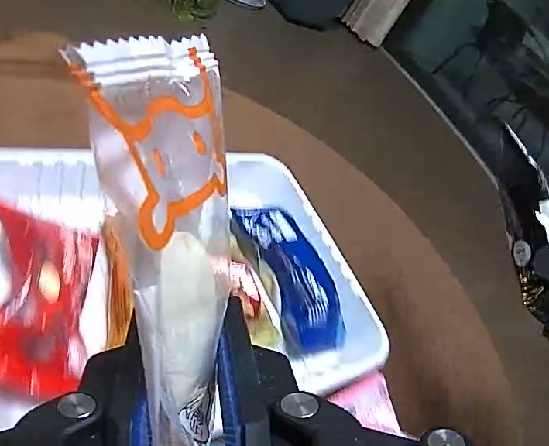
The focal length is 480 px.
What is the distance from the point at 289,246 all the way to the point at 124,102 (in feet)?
1.011

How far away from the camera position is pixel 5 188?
0.302 meters

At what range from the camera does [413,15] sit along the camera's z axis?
9.363ft

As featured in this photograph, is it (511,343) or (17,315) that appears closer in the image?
(17,315)

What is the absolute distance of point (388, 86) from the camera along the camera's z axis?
2529 mm

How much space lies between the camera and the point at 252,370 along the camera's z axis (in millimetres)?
91

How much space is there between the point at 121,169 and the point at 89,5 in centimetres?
181.3

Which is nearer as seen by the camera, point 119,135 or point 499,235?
point 119,135

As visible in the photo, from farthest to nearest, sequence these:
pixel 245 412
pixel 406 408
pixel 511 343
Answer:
pixel 511 343 > pixel 406 408 > pixel 245 412

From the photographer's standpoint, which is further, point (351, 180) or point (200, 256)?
point (351, 180)

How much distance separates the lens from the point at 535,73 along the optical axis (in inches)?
101.29

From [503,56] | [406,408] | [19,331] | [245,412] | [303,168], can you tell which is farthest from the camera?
[503,56]

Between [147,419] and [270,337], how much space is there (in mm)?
271

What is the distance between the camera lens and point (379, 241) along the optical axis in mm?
537

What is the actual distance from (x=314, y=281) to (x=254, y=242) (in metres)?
0.059

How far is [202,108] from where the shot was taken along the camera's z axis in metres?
0.102

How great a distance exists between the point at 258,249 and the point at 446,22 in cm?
295.7

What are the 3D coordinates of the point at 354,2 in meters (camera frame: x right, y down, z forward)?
(0.542, -1.356, 2.745)

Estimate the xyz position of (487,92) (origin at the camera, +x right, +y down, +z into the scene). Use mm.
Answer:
(1392, -796, 2767)

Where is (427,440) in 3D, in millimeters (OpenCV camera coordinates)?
(27, 36, 72)

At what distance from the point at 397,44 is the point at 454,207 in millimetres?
1491

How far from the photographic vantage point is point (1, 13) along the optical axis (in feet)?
4.268

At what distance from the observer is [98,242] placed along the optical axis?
0.317m
